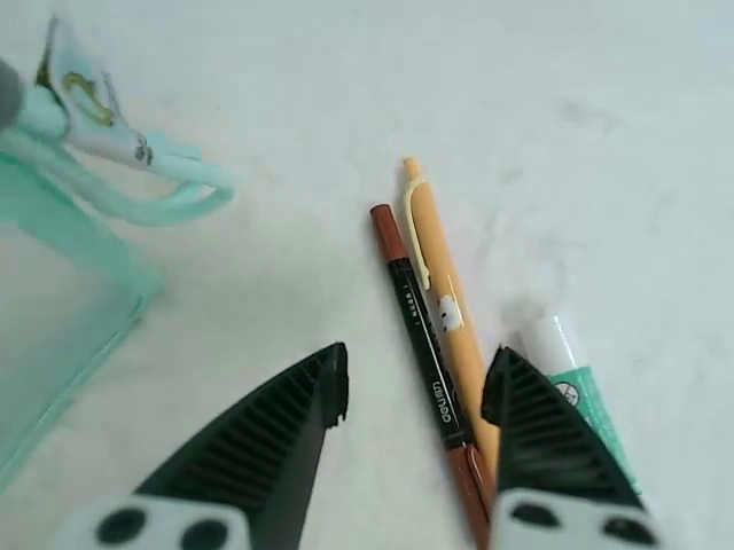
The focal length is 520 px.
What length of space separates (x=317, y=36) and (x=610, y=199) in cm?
15.7

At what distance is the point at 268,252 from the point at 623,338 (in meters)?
0.155

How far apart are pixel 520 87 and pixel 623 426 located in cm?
15.7

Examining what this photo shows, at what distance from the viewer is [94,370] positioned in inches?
8.21

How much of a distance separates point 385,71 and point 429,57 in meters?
0.022

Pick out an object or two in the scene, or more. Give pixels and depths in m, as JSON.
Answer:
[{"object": "pens", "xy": [420, 322], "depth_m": 0.212}]

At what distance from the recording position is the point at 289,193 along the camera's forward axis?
229 mm

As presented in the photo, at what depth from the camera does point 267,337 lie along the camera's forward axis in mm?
214

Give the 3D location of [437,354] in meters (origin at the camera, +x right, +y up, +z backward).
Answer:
(0.024, -0.032, -0.210)

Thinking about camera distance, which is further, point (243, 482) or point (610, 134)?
point (610, 134)

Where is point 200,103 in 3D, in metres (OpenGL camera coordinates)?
(-0.081, 0.079, -0.237)

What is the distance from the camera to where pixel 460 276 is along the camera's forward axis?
0.729ft

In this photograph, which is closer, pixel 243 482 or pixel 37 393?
pixel 243 482

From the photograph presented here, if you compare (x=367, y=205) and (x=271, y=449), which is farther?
(x=367, y=205)

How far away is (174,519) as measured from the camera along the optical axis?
0.072 meters

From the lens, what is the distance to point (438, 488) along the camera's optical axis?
20.4cm

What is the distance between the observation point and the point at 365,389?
21.0cm

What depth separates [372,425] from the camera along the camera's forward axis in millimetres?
207
